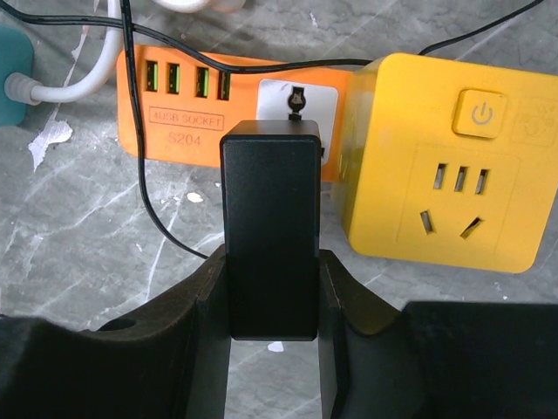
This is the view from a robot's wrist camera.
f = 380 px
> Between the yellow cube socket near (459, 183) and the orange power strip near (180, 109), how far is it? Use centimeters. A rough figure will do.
12 cm or so.
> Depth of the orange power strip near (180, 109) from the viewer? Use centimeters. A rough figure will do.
Maybe 17 cm.
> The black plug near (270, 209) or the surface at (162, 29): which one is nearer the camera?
The black plug near (270, 209), I think.
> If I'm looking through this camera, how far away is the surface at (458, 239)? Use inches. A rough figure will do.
About 4 in from the camera.
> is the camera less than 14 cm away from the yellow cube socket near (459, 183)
Yes
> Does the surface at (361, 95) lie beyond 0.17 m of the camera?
No
